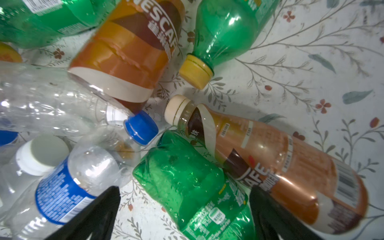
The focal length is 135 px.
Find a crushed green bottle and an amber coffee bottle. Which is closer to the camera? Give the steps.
Crushed green bottle: at (186, 176), depth ≈ 12.2 cm
Amber coffee bottle: at (280, 166), depth ≈ 9.9 cm
Depths: 9.9 < 12.2
Closer: amber coffee bottle
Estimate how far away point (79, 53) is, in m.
0.093
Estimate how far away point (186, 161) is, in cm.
12.6
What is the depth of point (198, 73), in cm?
12.0
